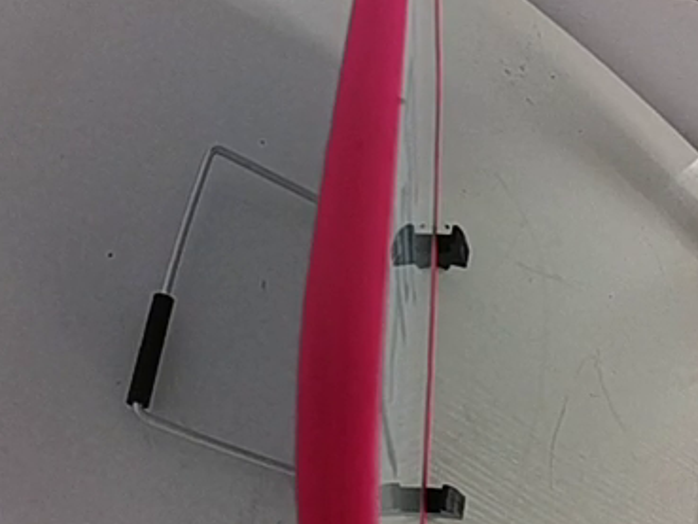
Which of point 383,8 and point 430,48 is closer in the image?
point 383,8

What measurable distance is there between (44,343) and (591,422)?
0.338 metres

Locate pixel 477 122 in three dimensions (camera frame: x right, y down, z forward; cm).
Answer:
(10.1, -11.1, 49.4)

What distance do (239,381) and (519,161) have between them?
30.1 cm

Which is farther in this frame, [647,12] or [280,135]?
[647,12]

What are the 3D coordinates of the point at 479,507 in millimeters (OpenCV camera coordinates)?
(72, 138, 337)

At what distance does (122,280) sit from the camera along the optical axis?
0.305 metres

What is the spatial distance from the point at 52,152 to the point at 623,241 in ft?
1.453

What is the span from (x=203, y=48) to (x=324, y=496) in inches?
15.54

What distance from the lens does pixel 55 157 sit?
12.47 inches

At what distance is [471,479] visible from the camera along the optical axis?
1.128 ft

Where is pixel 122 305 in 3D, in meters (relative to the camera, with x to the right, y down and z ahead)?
(-0.110, 0.021, 0.300)

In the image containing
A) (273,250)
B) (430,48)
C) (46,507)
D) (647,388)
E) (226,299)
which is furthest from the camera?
(430,48)

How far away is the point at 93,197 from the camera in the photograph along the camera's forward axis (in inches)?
12.51

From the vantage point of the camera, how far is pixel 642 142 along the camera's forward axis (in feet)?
2.016

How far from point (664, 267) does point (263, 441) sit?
1.328 ft

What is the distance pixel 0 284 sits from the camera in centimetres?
27.5

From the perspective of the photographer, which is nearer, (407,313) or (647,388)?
(407,313)

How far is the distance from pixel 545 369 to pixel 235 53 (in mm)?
293

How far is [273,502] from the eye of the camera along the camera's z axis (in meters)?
0.289

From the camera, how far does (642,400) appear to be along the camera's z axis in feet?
1.436

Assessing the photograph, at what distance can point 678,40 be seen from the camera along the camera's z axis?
2.089ft

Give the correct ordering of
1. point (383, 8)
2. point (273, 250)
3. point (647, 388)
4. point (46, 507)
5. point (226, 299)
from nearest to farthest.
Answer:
point (383, 8), point (46, 507), point (226, 299), point (273, 250), point (647, 388)
